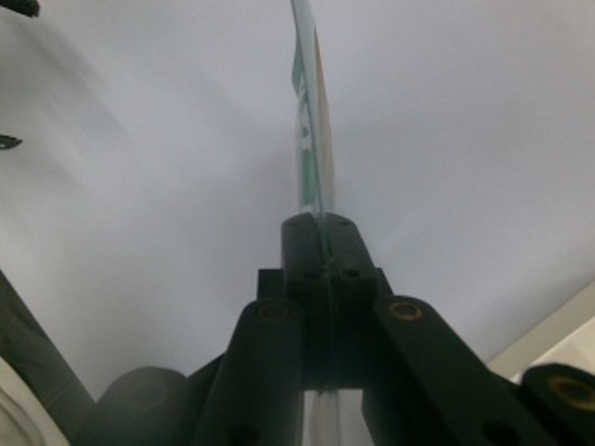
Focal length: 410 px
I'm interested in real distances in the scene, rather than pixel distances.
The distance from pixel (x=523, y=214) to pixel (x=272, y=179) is 18 centimeters.
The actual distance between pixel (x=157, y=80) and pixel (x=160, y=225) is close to 11 centimeters.
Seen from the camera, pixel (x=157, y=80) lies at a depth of 31 centimeters.
